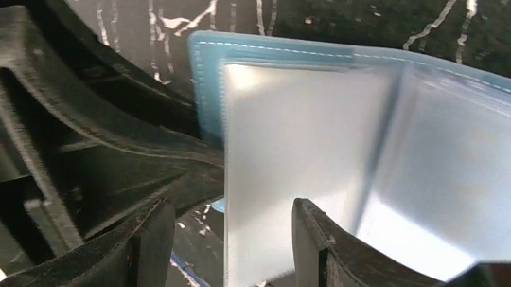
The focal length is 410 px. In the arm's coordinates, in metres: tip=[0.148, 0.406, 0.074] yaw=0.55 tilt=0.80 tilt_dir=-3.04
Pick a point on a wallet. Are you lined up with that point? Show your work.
Wallet: pixel (472, 168)
Where the gripper would land if it went straight down: (281, 171)
Error right in the image ~ 0.064 m
Error up in the image ~ 0.020 m
Image right, in the arm's axes = (cos(yaw), sin(yaw)) = (cos(0.55), sin(0.55)) = (0.853, 0.523)
Image up, in the arm's axes = (-sin(yaw), cos(yaw)) = (-0.523, 0.853)
Move = error right * image right + error up * image up = 0.064 * (0.853, 0.523) + 0.020 * (-0.523, 0.853) = (0.044, 0.051) m
Target = tip + move = (0.148, 0.406) + (0.044, 0.051) = (0.192, 0.457) m
Distance to move = sqrt(0.044**2 + 0.051**2) = 0.067 m
Lined up (within 0.02 m)? 0.067 >= 0.02, so no
